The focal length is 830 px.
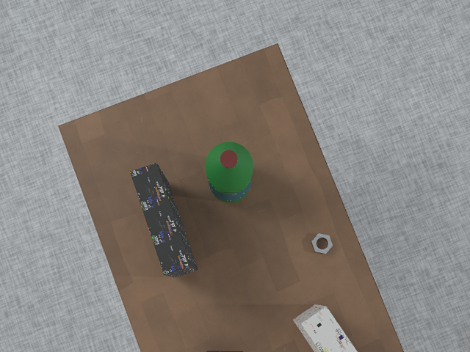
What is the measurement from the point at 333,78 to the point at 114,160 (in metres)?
1.10

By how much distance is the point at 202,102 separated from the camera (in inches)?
69.90

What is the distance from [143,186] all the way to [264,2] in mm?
1379

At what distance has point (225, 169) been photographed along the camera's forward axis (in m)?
1.47

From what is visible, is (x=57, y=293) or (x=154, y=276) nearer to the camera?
(x=154, y=276)

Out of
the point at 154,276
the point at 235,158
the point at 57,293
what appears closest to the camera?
the point at 235,158

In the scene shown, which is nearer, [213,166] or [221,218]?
[213,166]

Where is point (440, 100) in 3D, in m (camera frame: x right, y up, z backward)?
(0.654, 0.239, -2.652)

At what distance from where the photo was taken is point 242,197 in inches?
68.03

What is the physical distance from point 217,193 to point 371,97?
1.14m

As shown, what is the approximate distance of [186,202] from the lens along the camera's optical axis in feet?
5.73

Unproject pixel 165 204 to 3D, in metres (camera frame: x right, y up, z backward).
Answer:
(-0.122, -0.051, -1.467)

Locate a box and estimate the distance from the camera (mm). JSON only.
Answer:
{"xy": [164, 221], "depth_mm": 1463}

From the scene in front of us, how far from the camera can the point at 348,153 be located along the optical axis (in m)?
2.63

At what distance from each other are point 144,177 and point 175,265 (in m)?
0.17

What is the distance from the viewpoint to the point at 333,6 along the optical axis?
2695mm

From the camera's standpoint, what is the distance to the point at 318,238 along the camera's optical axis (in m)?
1.72

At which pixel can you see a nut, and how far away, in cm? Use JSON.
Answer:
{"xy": [328, 243], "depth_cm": 171.4}

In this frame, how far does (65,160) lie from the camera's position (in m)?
2.62
